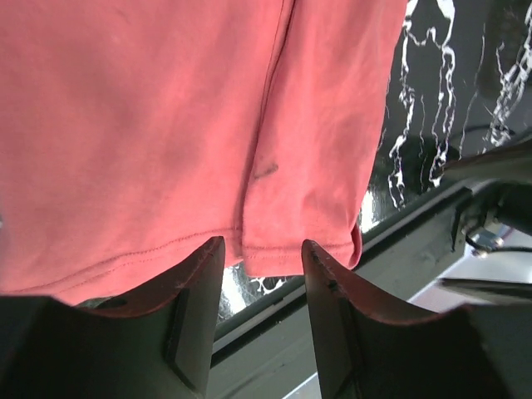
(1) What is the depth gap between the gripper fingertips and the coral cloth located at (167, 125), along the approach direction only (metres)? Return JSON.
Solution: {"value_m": 0.060}
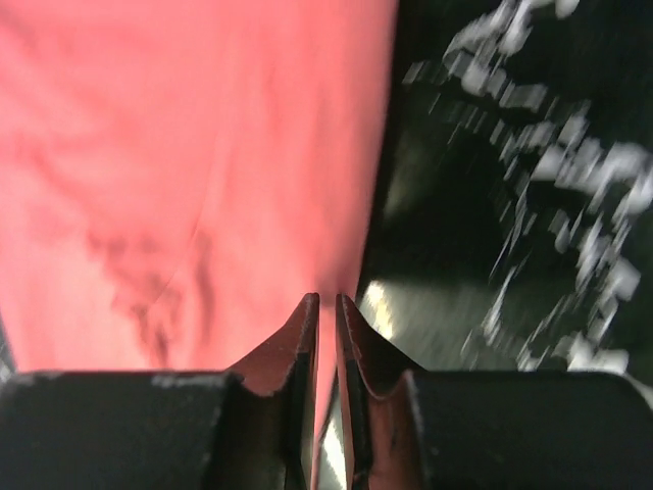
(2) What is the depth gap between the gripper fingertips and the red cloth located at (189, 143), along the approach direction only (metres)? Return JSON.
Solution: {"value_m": 0.053}
